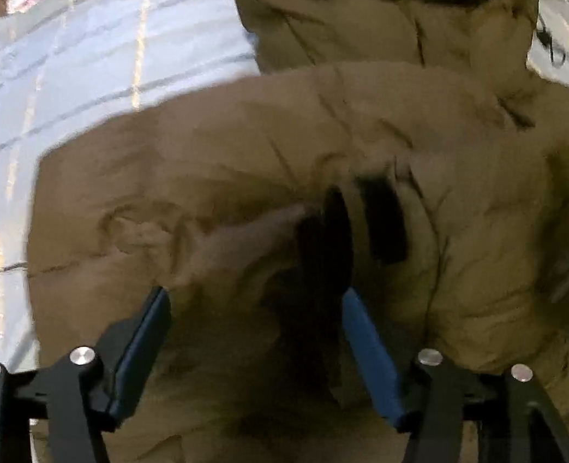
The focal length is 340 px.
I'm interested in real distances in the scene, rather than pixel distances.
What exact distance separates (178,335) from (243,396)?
0.048m

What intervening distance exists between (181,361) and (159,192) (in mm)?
91

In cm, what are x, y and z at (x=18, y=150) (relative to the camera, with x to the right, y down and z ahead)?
(-30.0, -8.7, 28.4)

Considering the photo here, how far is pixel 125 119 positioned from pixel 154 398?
17.8cm

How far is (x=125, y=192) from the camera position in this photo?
6.84 inches

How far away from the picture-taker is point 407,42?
216 mm

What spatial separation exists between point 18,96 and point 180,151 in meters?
0.361

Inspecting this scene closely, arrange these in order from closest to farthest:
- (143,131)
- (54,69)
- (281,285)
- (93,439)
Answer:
(93,439), (281,285), (143,131), (54,69)

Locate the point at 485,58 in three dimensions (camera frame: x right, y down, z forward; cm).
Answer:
(16.7, -13.4, 20.9)

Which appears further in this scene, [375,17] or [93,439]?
[375,17]

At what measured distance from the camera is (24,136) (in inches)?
11.43

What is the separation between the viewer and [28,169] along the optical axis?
271mm

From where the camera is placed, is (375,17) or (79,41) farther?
(79,41)

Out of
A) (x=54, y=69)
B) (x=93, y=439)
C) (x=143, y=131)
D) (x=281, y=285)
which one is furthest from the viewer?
(x=54, y=69)

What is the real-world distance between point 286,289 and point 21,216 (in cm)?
27.6

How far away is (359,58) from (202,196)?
6.28 inches

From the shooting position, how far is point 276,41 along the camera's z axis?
0.810 feet

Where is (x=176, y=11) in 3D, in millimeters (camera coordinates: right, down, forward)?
(-133, -277, 342)

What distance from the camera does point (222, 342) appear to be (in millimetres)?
157

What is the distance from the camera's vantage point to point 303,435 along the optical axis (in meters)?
0.168

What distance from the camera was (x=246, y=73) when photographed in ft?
0.957

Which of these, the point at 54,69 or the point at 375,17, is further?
the point at 54,69

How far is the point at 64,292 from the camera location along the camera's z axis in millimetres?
165
